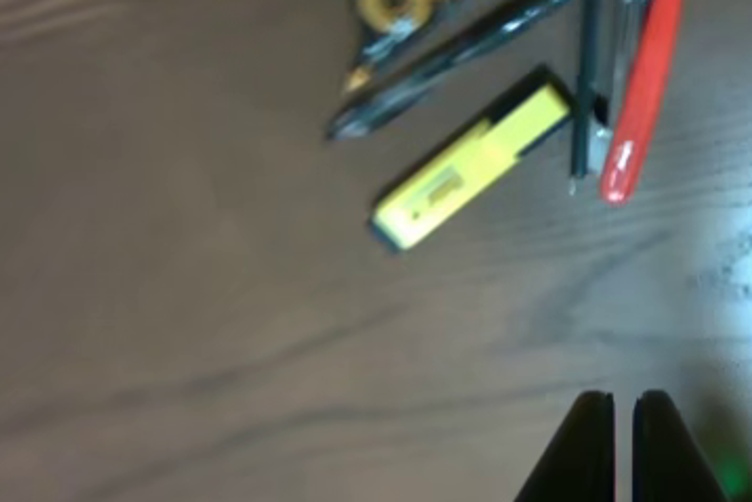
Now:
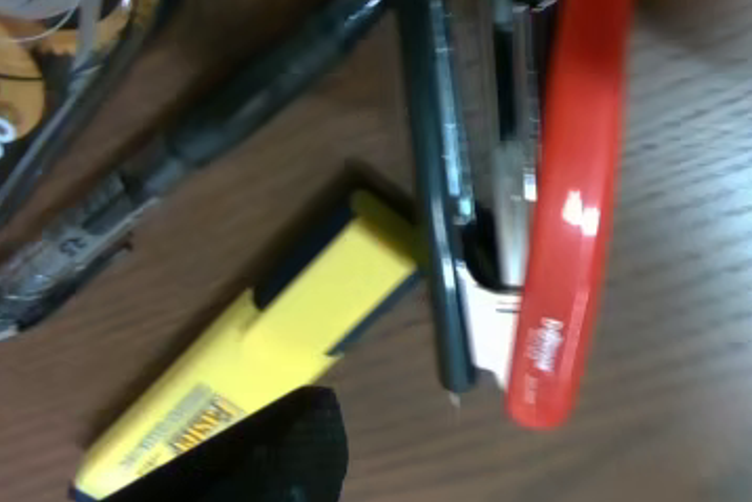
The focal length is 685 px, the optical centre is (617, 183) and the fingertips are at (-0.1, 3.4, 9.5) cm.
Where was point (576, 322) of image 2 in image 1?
[639, 144]
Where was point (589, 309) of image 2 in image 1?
[646, 139]
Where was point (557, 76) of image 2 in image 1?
[648, 26]
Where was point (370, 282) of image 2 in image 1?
[547, 116]
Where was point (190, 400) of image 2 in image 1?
[443, 174]
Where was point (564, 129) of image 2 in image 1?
[648, 50]
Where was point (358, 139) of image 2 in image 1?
[550, 53]
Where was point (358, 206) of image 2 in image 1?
[547, 81]
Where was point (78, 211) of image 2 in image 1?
[422, 69]
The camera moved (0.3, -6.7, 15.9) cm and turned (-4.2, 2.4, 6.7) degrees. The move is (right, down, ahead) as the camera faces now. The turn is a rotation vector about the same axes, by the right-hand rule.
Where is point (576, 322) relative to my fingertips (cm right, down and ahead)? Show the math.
Same point in image 1: (639, 144)
Lens distortion: small
With the camera's turn undone = (639, 144) rotated by (4.2, -2.4, -6.7) degrees = (603, 93)
Shift in y = 93 - 322 = -229 px
Pixels from centre = 93 - 183 = -90 px
Depth = (focal length * move down - pixels from centre * move ahead) / shift = (685 * (-6.7) - (-90) * 15.9) / (-229) = (-4589.5 - (-1431)) / (-229) = -3158.5 / (-229) = 13.8 cm
Right of the camera = (x - centre x) * depth / focal length = (576 - 617) * 13.8 / 685 = -0.8 cm
Down from the camera = (y - centre y) * depth / focal length = (322 - 183) * 13.8 / 685 = 2.8 cm
Offset = (right, down, depth) - fingertips = (-0.8, 2.8, 13.8) - (-0.1, 3.4, 9.5) = (-0.7, -0.6, 4.3) cm
Between the fingers? no
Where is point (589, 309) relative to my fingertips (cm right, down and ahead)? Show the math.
Same point in image 1: (646, 139)
Lens distortion: small
With the camera's turn undone = (646, 139) rotated by (4.2, -2.4, -6.7) degrees = (609, 87)
Shift in y = 87 - 309 = -222 px
Pixels from centre = 87 - 183 = -96 px
Depth = (focal length * move down - pixels from centre * move ahead) / shift = (685 * (-6.7) - (-96) * 15.9) / (-222) = (-4589.5 - (-1526.4)) / (-222) = -3063.1 / (-222) = 13.8 cm
Right of the camera = (x - centre x) * depth / focal length = (589 - 617) * 13.8 / 685 = -0.6 cm
Down from the camera = (y - centre y) * depth / focal length = (309 - 183) * 13.8 / 685 = 2.5 cm
Offset = (right, down, depth) - fingertips = (-0.6, 2.5, 13.8) - (-0.1, 3.4, 9.5) = (-0.5, -0.9, 4.3) cm
Between the fingers? no
